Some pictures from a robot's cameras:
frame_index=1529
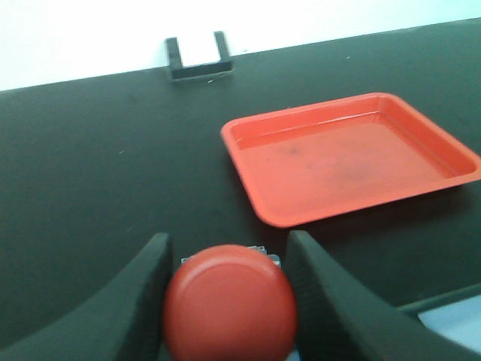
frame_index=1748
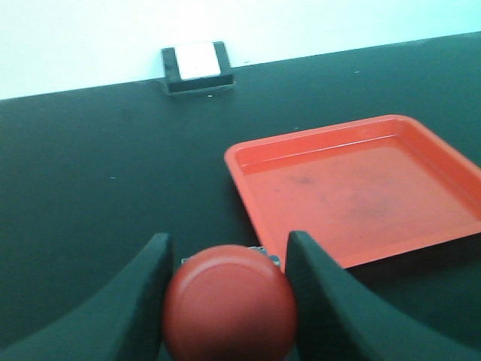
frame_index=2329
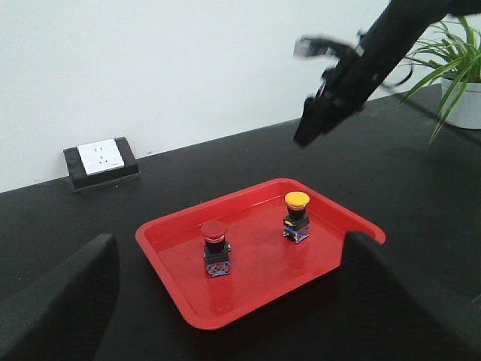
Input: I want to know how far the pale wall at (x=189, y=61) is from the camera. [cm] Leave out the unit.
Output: 96.8
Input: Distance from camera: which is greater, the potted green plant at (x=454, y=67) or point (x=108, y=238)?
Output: potted green plant at (x=454, y=67)
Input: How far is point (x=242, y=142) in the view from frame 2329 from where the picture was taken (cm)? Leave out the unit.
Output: 104.3
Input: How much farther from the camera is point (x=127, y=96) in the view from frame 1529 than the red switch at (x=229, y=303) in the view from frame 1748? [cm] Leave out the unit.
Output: 74.2
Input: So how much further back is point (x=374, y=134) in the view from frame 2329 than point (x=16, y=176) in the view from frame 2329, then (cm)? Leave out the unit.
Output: 18.7
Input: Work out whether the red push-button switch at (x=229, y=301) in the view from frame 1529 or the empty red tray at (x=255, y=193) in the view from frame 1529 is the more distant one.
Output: empty red tray
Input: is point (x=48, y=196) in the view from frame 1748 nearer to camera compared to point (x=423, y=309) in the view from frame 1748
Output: no
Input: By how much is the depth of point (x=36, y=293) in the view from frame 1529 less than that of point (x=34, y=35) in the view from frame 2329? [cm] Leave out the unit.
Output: 34.2
